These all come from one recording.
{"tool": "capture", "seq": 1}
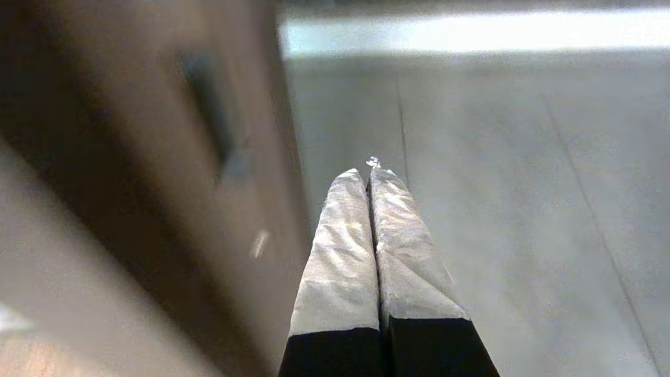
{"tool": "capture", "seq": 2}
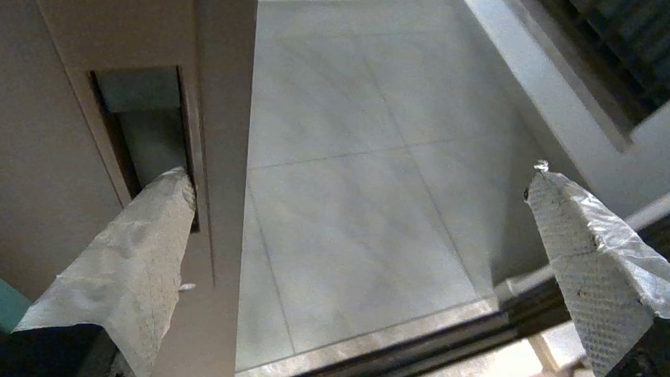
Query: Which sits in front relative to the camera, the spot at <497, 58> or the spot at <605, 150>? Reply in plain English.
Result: The spot at <605, 150> is nearer the lens.
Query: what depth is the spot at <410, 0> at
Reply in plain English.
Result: 199 cm or so.
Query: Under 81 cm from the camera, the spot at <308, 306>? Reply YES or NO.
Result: NO
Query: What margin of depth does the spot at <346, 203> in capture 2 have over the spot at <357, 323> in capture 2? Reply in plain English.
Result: Roughly 19 cm farther from the camera.
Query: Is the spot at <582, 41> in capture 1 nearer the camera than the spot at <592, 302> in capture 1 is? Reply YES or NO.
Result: NO
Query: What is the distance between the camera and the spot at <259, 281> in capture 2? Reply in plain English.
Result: Its depth is about 118 cm.
